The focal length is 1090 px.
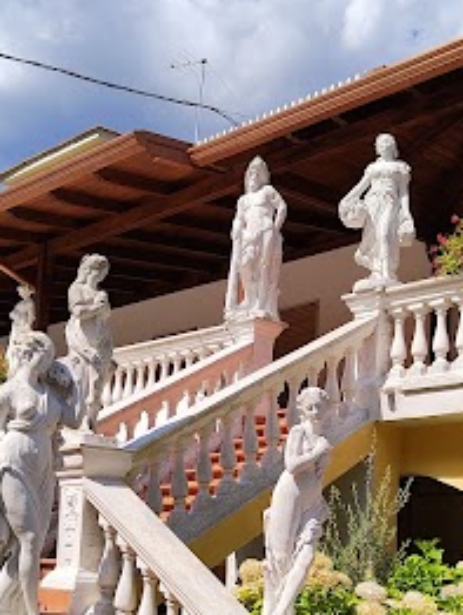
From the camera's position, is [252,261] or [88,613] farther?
[252,261]

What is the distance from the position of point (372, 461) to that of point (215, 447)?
4.59ft

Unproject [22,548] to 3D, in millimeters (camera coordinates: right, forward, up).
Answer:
(-826, 4245, -949)

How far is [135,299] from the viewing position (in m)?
18.0

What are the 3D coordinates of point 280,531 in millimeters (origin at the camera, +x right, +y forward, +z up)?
(233, 5069, -1059)

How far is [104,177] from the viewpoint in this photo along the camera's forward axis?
12.6 metres

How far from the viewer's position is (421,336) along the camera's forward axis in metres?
8.90

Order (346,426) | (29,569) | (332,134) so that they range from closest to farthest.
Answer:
(29,569)
(346,426)
(332,134)

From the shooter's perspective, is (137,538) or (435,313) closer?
(137,538)

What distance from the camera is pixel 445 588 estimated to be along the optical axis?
22.7 ft

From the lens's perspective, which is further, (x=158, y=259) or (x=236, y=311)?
(x=158, y=259)

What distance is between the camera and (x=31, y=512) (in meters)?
4.28

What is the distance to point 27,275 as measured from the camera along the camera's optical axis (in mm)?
16933

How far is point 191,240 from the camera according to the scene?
15219 mm

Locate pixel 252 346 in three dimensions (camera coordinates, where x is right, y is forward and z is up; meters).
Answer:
(0.19, 9.87, -0.36)

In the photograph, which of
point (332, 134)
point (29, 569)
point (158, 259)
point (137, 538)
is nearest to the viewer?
point (29, 569)

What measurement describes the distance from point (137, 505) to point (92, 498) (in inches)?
10.7

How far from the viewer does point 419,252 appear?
46.1ft

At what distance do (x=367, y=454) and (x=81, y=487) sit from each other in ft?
10.4

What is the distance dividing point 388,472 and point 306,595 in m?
3.39

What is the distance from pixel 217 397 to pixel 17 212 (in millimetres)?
6772

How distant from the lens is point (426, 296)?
8.94 metres

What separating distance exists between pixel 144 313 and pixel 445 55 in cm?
904
